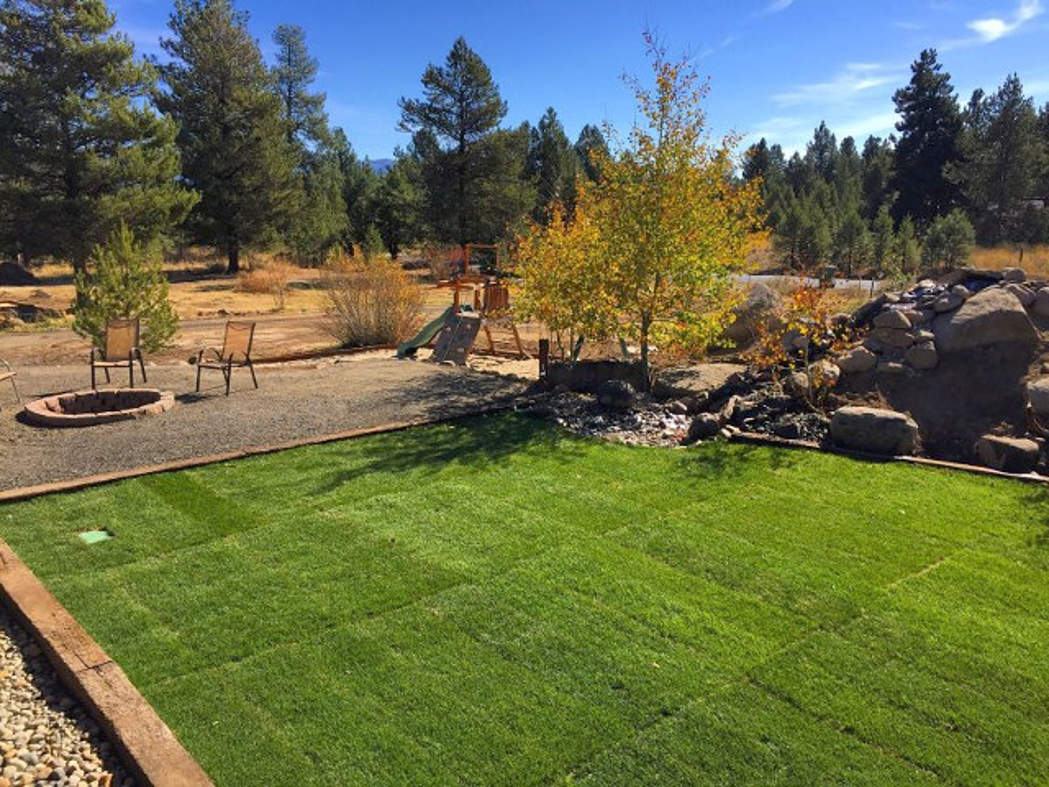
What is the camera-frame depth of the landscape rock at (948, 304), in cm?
882.0
